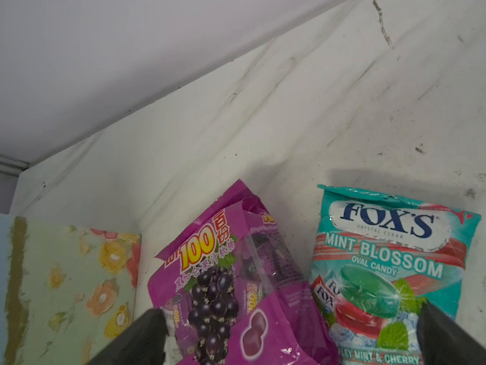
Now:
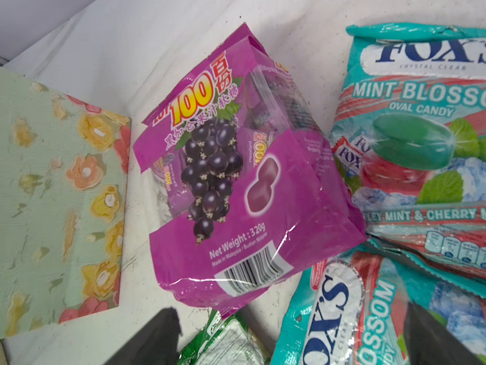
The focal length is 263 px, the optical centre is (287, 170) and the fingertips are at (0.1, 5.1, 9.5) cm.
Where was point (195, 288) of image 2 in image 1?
out of view
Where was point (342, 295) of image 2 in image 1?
out of view
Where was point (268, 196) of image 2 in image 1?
[259, 344]
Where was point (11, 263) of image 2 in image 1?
out of view
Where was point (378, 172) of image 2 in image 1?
[347, 313]
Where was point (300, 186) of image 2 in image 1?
[283, 340]
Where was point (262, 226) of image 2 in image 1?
out of view
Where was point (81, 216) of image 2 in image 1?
[95, 341]
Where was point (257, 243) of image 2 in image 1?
out of view
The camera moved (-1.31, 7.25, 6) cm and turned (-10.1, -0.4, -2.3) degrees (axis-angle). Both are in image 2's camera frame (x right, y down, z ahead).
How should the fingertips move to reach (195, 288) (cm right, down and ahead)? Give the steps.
Match in image 1: out of view, so can't triangulate
Estimated depth ≈ 17.0 cm
Right of the camera ≈ -5.9 cm
Down from the camera ≈ 7.1 cm
From the fingertips = (right, down, depth) − fingertips = (-5.9, 7.1, 17.0) − (0.1, 5.1, 9.5) = (-6.0, 2.0, 7.5) cm
Would the fingertips close on that exact spot? no
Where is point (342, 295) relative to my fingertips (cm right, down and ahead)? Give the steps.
Match in image 1: out of view, so can't triangulate
Estimated depth ≈ 16.7 cm
Right of the camera ≈ 3.5 cm
Down from the camera ≈ 7.4 cm
From the fingertips = (right, down, depth) − fingertips = (3.5, 7.4, 16.7) − (0.1, 5.1, 9.5) = (3.4, 2.3, 7.2) cm
Would the fingertips close on that exact spot? no
